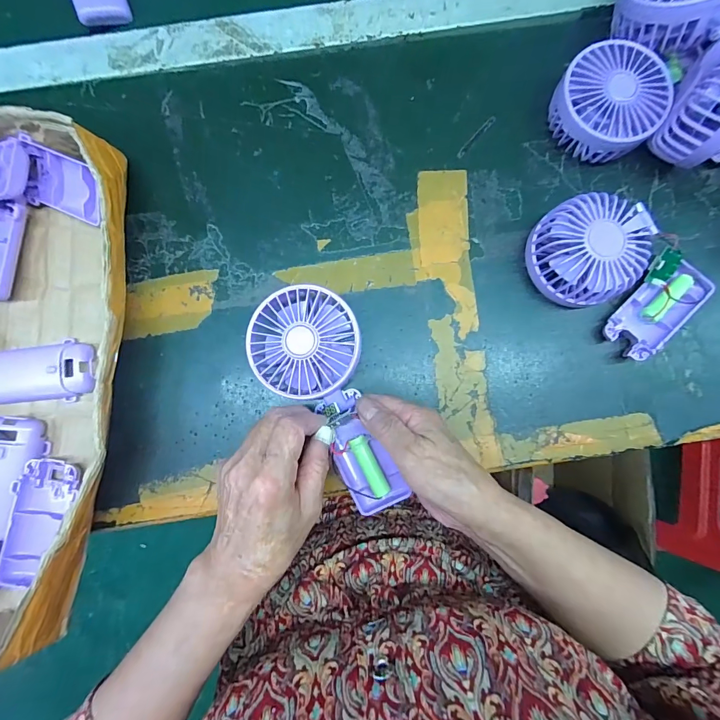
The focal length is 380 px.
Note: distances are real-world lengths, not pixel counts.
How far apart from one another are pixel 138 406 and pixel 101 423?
55mm

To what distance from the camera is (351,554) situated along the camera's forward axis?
13.11 inches

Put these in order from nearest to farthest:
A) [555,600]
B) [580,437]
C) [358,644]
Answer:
1. [358,644]
2. [555,600]
3. [580,437]

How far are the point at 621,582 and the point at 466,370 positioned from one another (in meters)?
0.181

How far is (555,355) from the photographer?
33.5 cm

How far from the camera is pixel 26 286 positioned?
33.3 cm

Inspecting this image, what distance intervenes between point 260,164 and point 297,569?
1.200ft

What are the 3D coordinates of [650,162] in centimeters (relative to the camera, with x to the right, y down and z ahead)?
(26.4, -17.9, 34.9)

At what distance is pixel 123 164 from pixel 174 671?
37.4 cm

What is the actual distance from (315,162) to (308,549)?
1.171ft

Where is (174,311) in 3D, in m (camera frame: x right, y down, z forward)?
(-0.162, -0.043, 0.336)

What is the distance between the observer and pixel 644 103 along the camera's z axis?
0.312m

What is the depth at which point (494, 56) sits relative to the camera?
0.354 m

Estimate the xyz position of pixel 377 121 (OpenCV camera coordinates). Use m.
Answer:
(0.016, -0.219, 0.353)

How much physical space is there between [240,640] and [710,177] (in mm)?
589

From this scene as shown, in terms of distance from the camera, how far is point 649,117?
31.1 cm

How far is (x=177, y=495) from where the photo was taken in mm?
324

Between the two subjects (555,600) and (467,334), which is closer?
(555,600)

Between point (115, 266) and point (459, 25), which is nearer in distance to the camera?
point (115, 266)

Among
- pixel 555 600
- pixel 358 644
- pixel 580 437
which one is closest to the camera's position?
pixel 358 644

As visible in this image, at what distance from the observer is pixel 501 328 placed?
33.5 cm

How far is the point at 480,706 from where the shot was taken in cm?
19.7

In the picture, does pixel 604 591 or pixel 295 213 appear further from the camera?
pixel 295 213
